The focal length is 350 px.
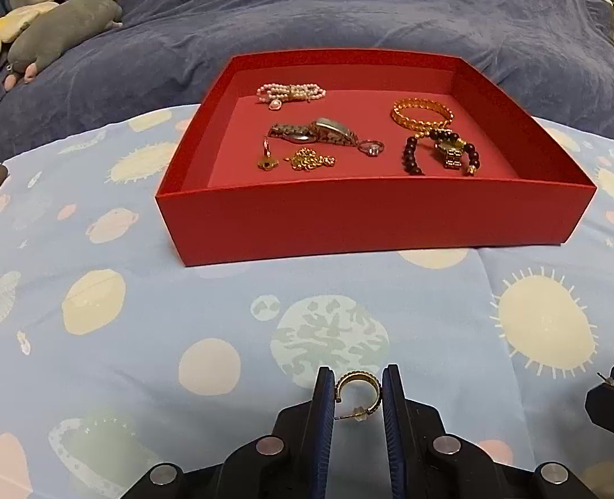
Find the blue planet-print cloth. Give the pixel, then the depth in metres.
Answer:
(76, 263), 0.198 metres

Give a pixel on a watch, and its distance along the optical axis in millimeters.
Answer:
(320, 132), 270 millimeters

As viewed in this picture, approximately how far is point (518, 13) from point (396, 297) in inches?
47.57

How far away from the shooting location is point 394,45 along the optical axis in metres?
0.66

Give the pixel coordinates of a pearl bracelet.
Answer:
[292,93]

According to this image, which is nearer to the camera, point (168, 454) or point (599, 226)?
point (168, 454)

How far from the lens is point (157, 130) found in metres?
0.32

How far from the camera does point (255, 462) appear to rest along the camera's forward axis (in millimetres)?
70

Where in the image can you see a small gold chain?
[312, 159]

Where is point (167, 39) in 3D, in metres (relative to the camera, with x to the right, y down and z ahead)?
(-0.345, -0.499, 0.677)

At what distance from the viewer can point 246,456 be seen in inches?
2.83

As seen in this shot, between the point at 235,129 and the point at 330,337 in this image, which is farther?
the point at 235,129

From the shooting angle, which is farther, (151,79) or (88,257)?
(151,79)

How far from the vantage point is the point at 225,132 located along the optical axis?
0.29m

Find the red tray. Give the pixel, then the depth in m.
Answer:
(377, 218), 0.171 m

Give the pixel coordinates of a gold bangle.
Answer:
(422, 113)

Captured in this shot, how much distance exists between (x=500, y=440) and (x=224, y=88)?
1.063ft

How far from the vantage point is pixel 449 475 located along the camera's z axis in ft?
0.20

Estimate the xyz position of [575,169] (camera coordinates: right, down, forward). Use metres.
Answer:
(0.164, -0.057, 0.170)

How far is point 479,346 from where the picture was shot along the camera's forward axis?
0.485ft

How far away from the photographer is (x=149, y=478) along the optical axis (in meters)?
0.06

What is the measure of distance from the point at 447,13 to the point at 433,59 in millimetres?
706

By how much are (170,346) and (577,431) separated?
0.20m
